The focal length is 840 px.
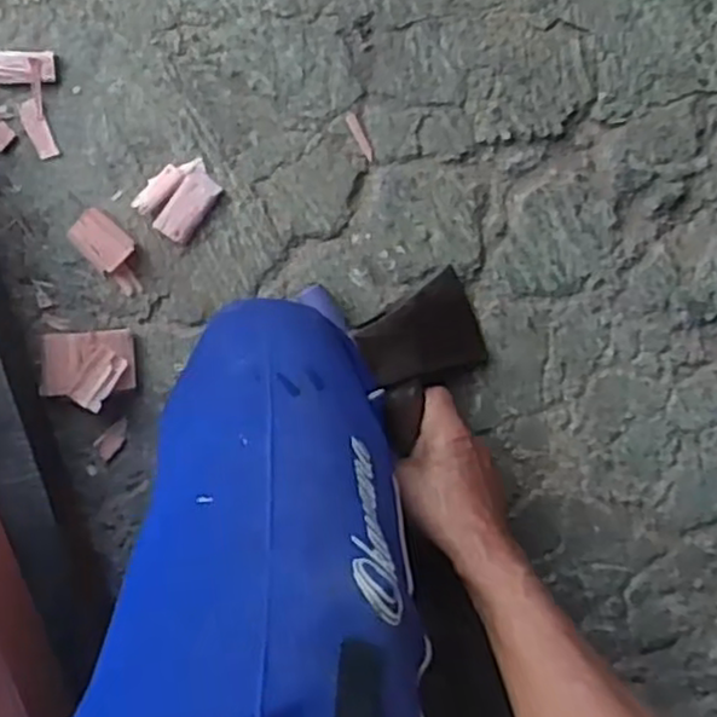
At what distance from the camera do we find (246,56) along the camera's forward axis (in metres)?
0.636

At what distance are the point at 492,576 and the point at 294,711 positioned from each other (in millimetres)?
164

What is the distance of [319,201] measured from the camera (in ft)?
2.179

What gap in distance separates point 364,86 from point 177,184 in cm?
16.7

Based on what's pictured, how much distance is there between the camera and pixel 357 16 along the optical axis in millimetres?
641

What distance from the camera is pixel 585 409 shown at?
0.722m

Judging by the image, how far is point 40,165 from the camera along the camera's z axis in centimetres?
63.3

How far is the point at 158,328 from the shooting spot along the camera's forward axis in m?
0.672

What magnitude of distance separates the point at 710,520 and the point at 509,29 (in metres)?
0.436

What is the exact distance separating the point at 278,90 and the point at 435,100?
0.124 metres

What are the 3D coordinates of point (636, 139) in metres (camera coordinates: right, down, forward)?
(0.215, -0.176, 0.683)

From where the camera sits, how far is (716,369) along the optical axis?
0.734m

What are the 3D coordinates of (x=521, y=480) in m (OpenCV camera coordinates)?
(0.129, 0.096, 0.729)

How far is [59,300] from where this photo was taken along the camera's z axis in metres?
0.656

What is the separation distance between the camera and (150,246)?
0.655 metres

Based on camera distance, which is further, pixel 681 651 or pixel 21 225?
pixel 681 651

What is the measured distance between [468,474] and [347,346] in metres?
0.123

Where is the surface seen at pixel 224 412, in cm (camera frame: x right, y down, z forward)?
(-9.0, 3.4, 54.8)

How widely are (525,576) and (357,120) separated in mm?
353
